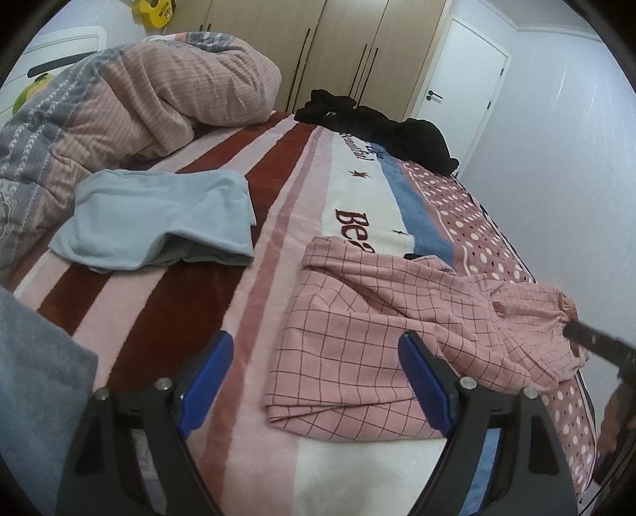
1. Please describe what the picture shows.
The picture shows gripper jaws with blue pads above a bed with a striped cover, on which several pieces of fabric and a bunched-up quilt lie, with cabinets and a white door in the background.
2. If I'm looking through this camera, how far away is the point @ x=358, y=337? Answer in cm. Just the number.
18.0
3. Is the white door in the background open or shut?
The white door appears to be shut.
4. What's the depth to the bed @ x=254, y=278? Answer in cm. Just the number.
23.0
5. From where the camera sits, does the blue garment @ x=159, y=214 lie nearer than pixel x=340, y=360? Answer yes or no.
No.
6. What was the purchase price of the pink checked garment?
The photo cannot show that.
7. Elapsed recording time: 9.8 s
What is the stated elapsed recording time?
9.8 seconds
